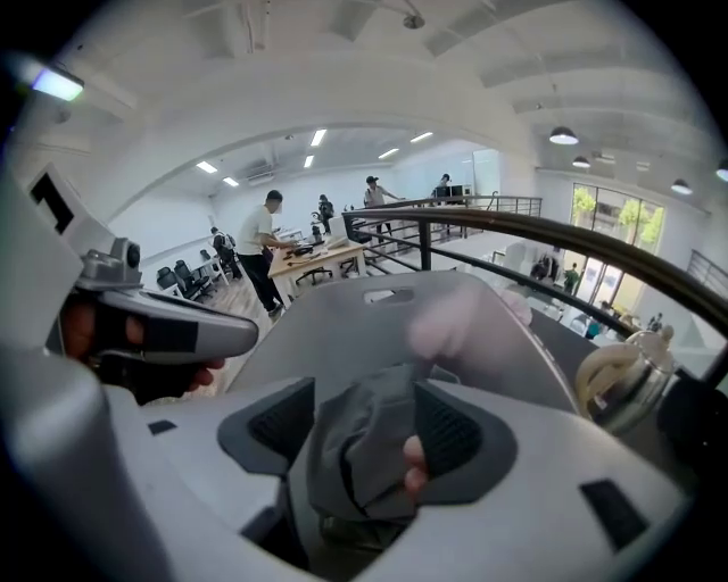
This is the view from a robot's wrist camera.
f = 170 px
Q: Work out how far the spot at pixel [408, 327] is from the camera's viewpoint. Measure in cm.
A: Approximately 26.3 cm.
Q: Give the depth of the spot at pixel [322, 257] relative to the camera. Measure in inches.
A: Looks like 51.5 in.
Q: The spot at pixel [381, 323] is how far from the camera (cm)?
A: The camera is 26.9 cm from the spot at pixel [381, 323].
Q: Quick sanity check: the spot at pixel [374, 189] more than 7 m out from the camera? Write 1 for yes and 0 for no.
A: 0
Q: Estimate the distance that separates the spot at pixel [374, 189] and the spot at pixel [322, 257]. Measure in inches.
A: Approximately 98.6 in.
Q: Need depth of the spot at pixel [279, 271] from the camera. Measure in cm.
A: Looks like 120.3 cm.
